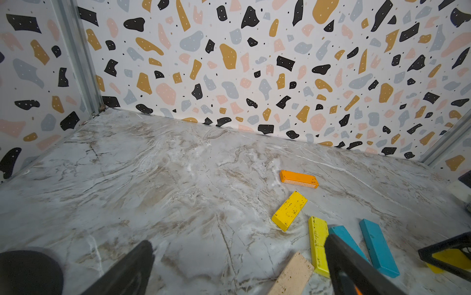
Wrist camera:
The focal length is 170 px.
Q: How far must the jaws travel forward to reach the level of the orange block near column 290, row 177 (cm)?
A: 25.3 centimeters
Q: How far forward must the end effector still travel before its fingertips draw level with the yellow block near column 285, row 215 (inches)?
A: 6.1 inches
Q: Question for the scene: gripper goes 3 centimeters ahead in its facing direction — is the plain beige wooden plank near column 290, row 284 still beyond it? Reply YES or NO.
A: YES
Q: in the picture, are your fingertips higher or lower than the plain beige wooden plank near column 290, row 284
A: higher
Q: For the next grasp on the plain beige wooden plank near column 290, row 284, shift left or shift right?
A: right
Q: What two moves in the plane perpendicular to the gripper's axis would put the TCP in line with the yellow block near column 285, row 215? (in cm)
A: 9.4 centimeters right, 13.9 centimeters down
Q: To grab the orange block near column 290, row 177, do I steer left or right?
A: right
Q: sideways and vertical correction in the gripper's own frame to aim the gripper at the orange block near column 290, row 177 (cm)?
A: 13.3 centimeters right, 13.0 centimeters down
